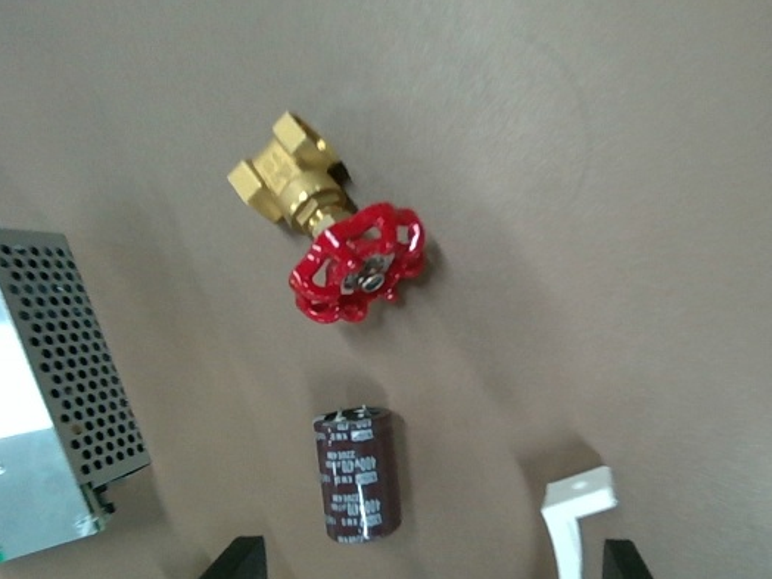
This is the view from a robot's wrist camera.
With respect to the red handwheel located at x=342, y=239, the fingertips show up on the right side of the frame.
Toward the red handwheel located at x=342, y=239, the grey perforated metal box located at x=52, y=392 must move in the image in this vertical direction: up.
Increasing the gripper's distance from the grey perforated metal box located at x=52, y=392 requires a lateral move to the right.
